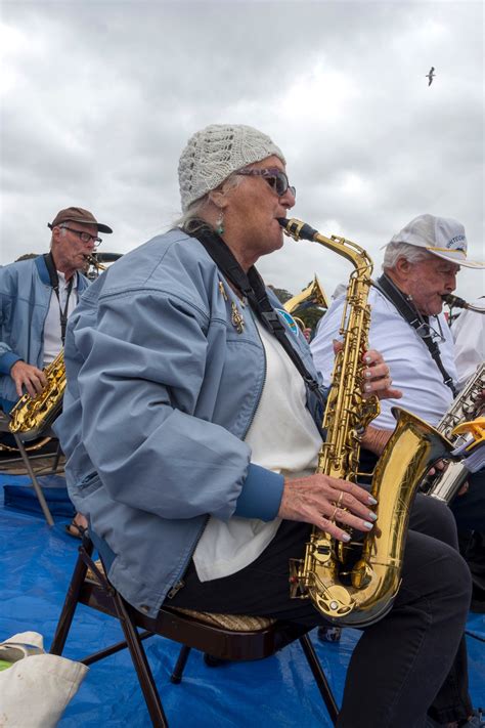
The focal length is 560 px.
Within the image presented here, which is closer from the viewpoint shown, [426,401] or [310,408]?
[310,408]

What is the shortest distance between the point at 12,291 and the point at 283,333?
3.35m

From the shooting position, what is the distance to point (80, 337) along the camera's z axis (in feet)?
5.30

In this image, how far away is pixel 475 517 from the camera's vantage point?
10.3 feet

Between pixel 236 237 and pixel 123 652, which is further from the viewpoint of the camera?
pixel 123 652

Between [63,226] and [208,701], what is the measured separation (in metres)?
3.95

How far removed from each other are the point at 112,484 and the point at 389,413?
1.98 meters

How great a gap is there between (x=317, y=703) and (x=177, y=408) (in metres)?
1.65

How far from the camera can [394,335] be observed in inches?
131

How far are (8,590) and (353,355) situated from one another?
7.59 ft

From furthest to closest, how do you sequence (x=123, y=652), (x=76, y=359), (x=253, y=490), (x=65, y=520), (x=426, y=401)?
(x=65, y=520)
(x=426, y=401)
(x=123, y=652)
(x=76, y=359)
(x=253, y=490)

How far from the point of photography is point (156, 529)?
1.52 m

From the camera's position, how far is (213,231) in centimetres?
205

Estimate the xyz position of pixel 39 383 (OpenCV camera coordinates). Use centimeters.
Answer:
(-152, 15, 418)

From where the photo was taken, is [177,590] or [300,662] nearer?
[177,590]

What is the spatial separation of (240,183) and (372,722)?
69.3 inches

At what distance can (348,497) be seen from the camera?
5.08 ft

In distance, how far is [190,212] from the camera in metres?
2.17

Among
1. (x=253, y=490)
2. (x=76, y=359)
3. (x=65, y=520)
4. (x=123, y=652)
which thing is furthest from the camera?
(x=65, y=520)

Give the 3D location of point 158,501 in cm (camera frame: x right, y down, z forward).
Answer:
(-22, 35, 143)

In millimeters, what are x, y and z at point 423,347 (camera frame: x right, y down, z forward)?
(1085, -98, 3344)

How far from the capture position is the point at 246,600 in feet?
5.22

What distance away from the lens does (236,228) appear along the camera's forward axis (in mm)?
2086
